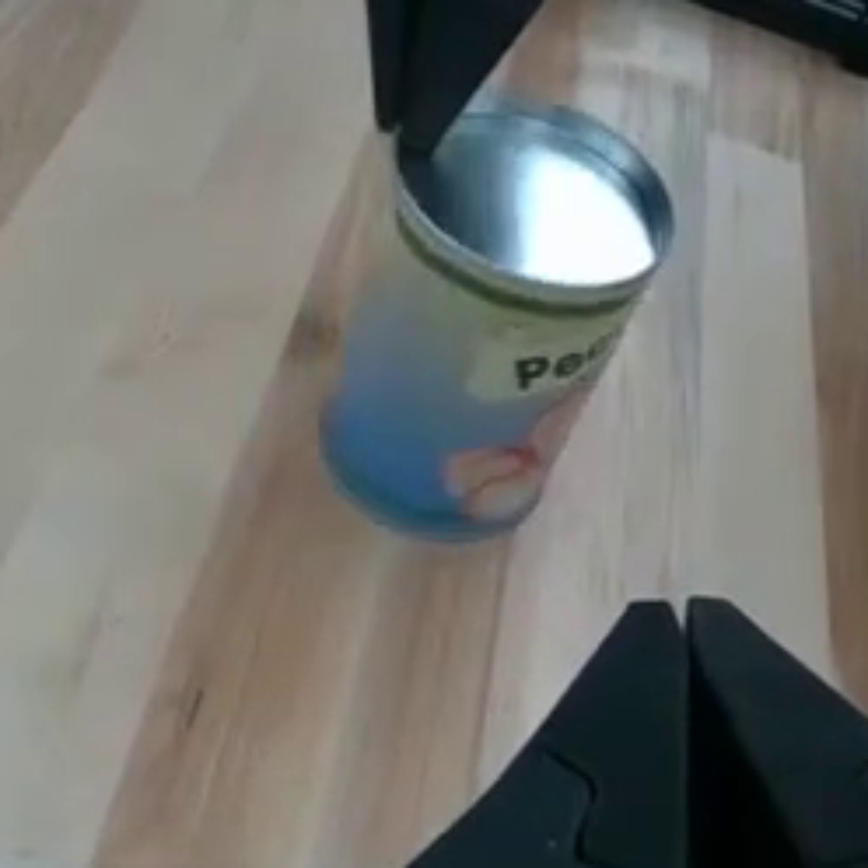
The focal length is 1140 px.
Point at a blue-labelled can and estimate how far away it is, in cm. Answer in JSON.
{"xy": [530, 225], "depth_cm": 25.2}
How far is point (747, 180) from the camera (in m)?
0.47
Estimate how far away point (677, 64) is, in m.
0.51
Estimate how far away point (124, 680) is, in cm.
26.3
